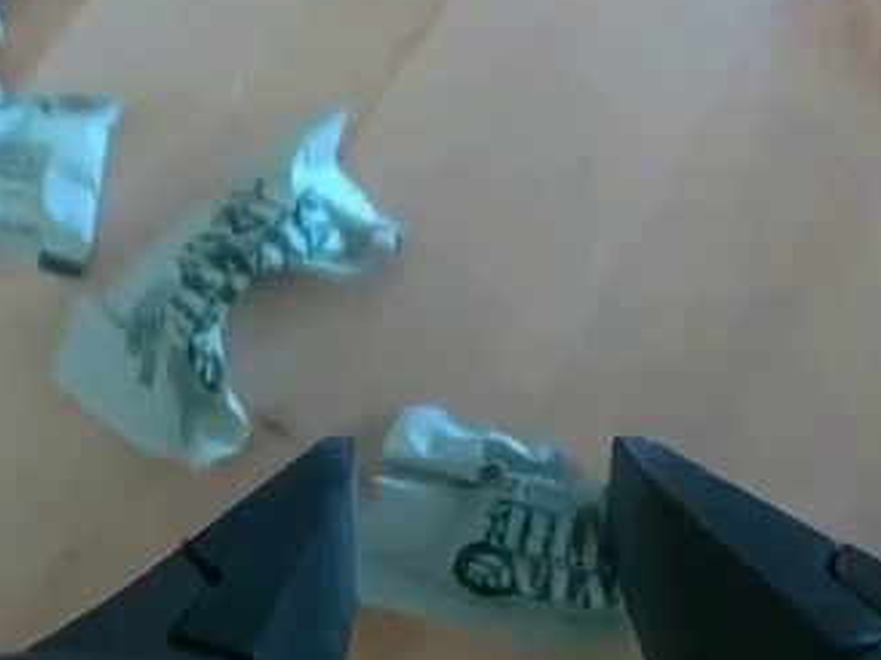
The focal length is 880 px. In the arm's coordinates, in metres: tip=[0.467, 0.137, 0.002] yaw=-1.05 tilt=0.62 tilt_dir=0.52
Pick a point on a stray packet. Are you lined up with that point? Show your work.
Stray packet: pixel (483, 540)
Spot straight below the gripper: (506, 486)
Error right in the image ≈ -0.003 m
Error up in the image ≈ -0.007 m
Image right, in the arm's axes = (cos(yaw), sin(yaw)) = (cos(-1.05), sin(-1.05)) = (0.498, -0.867)
Image up, in the arm's axes = (-sin(yaw), cos(yaw)) = (0.867, 0.498)
Move = error right × image right + error up × image up = -0.003 × (0.498, -0.867) + (-0.007) × (0.867, 0.498) = (-0.008, -0.001) m
Goal = tip + move = (0.467, 0.137) + (-0.008, -0.001) = (0.459, 0.136) m
Length of the move = √((-0.008)² + (-0.001)²) = 0.008 m
Lined up (within 0.02 m)? 0.008 < 0.02, so yes
